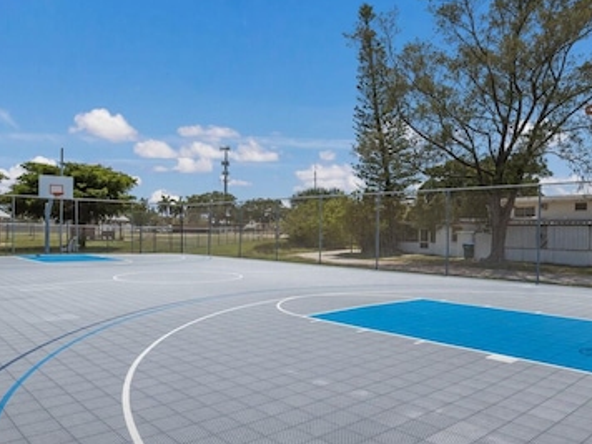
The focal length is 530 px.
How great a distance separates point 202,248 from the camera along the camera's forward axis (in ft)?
93.3

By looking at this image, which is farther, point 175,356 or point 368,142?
point 368,142

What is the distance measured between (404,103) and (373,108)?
5070mm

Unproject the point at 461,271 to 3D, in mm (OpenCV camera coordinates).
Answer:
(5561, 1656, 17658)

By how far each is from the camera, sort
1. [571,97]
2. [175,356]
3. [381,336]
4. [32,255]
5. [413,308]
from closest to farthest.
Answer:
[175,356]
[381,336]
[413,308]
[571,97]
[32,255]

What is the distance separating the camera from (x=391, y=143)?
1068 inches

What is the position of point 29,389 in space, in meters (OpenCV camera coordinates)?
(-2.47, 1.55, 4.94)

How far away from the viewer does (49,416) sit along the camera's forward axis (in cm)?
425

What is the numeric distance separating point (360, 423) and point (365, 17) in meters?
27.2

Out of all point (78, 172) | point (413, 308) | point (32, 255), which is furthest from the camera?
point (78, 172)

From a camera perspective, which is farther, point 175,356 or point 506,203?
point 506,203

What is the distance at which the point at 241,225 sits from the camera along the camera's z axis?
81.8 ft

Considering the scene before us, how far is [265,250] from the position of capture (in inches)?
1029

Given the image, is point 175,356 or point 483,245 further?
point 483,245

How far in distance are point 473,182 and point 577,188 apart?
7508 millimetres

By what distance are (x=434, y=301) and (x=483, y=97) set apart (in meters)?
13.6

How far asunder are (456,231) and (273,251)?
9.04 metres

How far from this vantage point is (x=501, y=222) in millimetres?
20702

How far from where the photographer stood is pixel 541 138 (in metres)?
21.4

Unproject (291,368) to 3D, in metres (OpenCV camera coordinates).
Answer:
(-0.04, 1.58, 5.77)

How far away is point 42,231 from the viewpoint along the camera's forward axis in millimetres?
29865

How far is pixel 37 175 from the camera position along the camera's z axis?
3304cm

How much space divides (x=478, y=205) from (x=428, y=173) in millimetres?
3953
